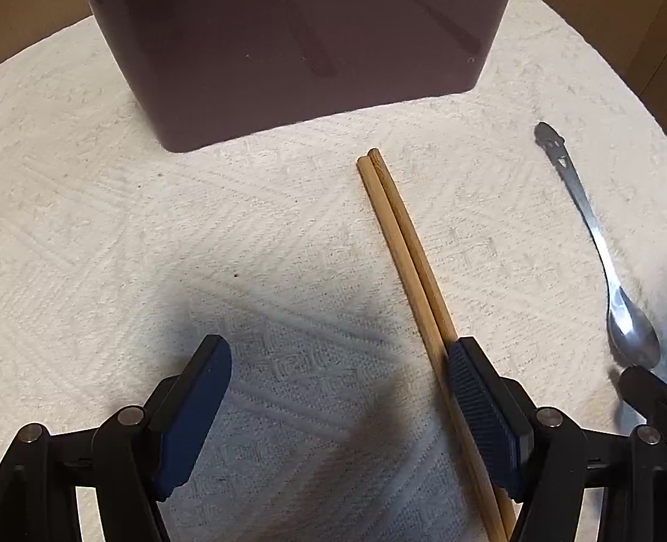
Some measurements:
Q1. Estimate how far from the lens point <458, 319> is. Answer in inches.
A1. 5.2 in from the camera.

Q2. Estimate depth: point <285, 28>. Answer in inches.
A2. I'd say 4.6 in.

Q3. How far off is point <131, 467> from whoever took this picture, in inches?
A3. Around 2.4 in.

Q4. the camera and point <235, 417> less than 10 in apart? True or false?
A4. true

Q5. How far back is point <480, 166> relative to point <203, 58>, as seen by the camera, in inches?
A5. Estimated 1.6 in.

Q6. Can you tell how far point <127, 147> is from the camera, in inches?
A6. Around 6.3 in.

